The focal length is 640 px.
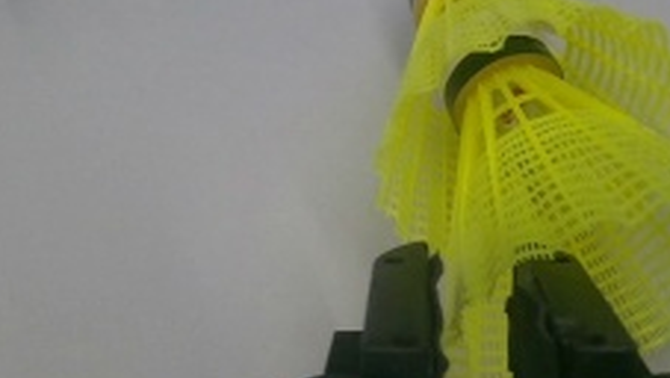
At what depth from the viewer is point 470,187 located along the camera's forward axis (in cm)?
9.9

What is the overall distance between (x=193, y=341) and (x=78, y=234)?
4.4 centimetres

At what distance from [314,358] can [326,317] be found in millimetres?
10

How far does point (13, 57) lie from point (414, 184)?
0.466ft

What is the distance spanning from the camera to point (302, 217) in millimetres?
165

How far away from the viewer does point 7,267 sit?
174mm

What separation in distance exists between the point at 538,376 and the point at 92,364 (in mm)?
117

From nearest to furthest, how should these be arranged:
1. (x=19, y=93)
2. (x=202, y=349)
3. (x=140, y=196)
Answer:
(x=202, y=349) < (x=140, y=196) < (x=19, y=93)

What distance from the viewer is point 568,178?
8.9 centimetres

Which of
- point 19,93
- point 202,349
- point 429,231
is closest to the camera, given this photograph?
point 429,231

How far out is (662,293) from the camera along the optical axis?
134 mm

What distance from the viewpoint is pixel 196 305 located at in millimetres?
159

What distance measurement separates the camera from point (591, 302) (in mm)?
79

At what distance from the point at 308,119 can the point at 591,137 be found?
9.8 cm

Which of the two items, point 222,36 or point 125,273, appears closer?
point 125,273

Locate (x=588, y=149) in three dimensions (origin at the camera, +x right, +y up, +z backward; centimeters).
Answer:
(3.6, 0.6, -8.9)

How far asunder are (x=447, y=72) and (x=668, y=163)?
0.044 m

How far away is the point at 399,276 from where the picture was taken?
3.66 inches

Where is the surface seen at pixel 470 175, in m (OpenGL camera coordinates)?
(0.021, 0.002, -0.099)

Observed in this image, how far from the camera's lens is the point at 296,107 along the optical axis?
179 millimetres

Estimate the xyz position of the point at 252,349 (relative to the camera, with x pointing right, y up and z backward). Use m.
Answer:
(-0.019, -0.038, -0.152)

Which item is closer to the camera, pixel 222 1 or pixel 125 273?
pixel 125 273
